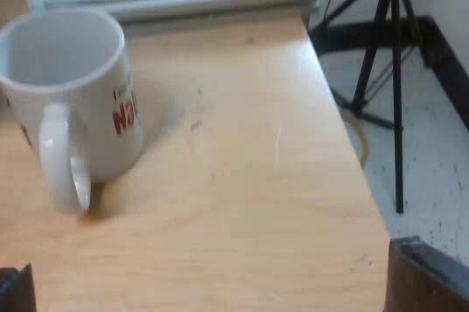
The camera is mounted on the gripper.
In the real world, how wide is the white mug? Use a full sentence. The white mug is approximately 75 mm in width.
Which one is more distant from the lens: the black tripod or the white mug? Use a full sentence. Between the black tripod and the white mug, the greater distance from the camera belongs to the black tripod.
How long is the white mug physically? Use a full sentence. The longest measurement of the white mug is around 118 mm.
